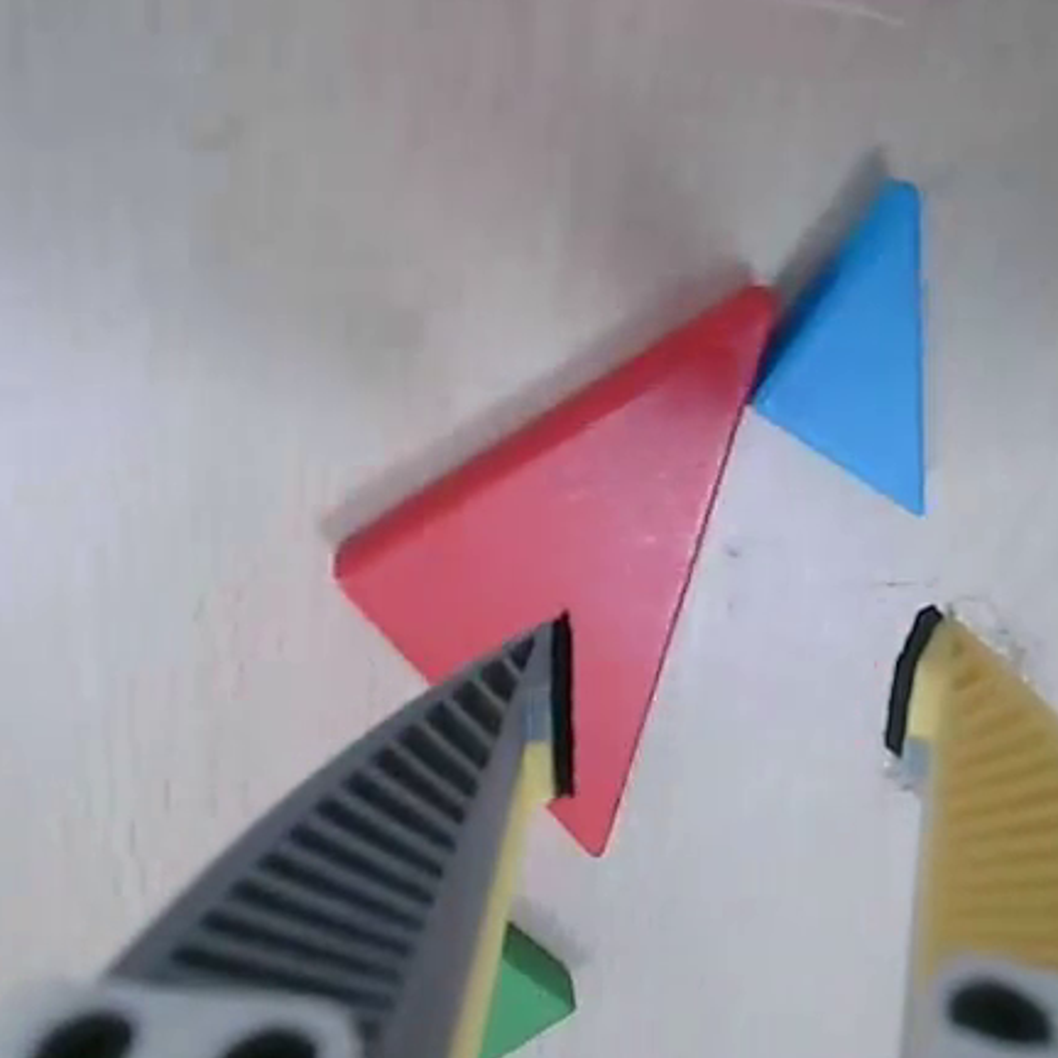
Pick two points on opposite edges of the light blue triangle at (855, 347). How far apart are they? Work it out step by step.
Physical span: about 2.1 cm
Endpoints: (770, 347), (919, 347)
Span in pixels = 919 - 770 = 149 px
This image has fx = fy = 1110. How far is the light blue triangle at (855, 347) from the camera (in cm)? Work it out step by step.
Depth = focal length * physical span / span in pixels = 1110 * 2.1 / 149 = 15.6 cm
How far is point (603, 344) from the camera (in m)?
0.152
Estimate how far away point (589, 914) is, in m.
0.200
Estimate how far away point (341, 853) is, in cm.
8.8
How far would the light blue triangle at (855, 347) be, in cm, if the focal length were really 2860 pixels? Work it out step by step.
Depth = focal length * physical span / span in pixels = 2860 * 2.1 / 149 = 40.3 cm
